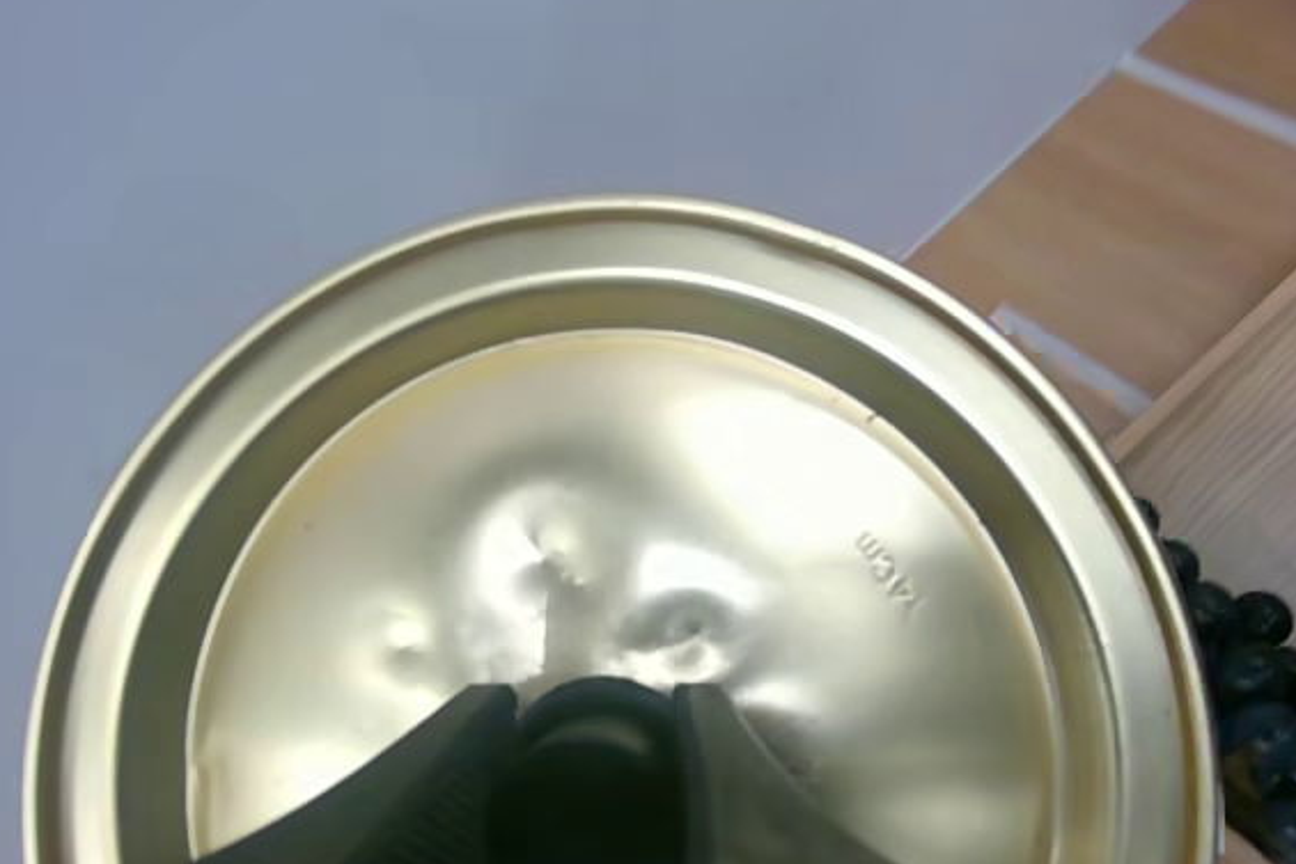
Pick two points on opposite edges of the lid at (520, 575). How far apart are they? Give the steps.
Actual size: about 16.5 cm
Opposite edges: (96, 525), (1191, 656)
Apparent size = sqrt((1191 - 96)^2 + (656 - 525)^2) = 1103 px
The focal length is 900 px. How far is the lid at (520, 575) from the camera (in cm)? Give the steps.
Distance from the camera = focal length * actual size / apparent size = 900 * 16.5 / 1103 = 13.5 cm
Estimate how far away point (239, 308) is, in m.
0.25
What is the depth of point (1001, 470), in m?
0.13
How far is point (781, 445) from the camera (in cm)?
14.0
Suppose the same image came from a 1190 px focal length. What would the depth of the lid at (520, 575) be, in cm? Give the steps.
Distance from the camera = focal length * actual size / apparent size = 1190 * 16.5 / 1103 = 17.8 cm
